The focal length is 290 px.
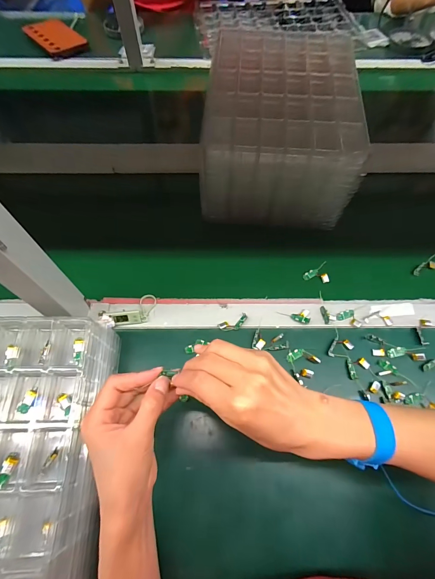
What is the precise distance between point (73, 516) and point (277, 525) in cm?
22.6

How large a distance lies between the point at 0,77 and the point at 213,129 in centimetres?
67.2

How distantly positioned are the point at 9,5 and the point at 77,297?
2.467m

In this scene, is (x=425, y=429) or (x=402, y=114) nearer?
(x=425, y=429)

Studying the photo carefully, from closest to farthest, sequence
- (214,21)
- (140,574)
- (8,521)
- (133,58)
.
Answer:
(140,574) < (8,521) < (133,58) < (214,21)

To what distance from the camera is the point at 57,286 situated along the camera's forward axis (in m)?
0.367

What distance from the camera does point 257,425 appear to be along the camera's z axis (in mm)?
213

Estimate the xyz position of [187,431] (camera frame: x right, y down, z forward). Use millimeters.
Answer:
(-39, 185, 379)

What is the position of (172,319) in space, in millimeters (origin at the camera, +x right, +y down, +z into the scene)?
(-70, 46, 454)

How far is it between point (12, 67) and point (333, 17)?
2.924 ft

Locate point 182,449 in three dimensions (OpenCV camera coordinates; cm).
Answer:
(-4.5, 20.4, 37.1)

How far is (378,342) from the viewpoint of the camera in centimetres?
42.7

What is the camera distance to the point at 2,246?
0.864 ft

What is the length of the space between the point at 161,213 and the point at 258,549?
85.4cm

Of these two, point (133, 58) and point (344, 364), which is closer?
point (344, 364)

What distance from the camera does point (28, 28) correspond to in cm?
78.0

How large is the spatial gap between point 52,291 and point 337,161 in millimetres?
421

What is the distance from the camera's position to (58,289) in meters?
0.371

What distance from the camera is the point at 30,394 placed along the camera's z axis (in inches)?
12.68

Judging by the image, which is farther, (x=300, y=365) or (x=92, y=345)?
(x=300, y=365)

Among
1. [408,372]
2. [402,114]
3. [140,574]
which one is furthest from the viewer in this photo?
[402,114]

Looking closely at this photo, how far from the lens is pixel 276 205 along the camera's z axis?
50.9 cm

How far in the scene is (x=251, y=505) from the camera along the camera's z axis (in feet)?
1.153
